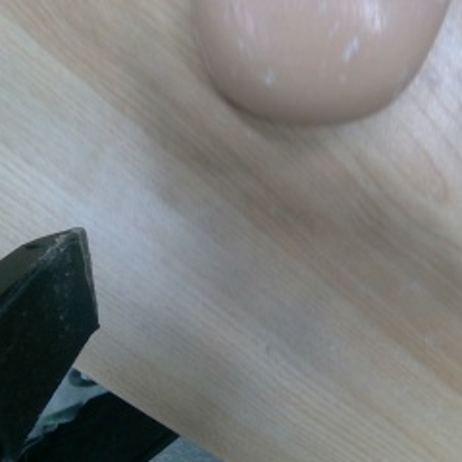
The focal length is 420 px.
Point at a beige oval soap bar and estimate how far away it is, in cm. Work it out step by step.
Position in the image: (314, 60)
Endpoints: (206, 61), (422, 61)
Size in the image = 422 - 206 = 216 px
True size ≈ 4.8 cm
Distance from the camera = focal length * true size / size in the image = 420 * 4.8 / 216 = 9.3 cm
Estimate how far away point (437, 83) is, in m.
0.113
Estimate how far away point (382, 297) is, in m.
0.135
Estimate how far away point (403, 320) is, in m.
0.138
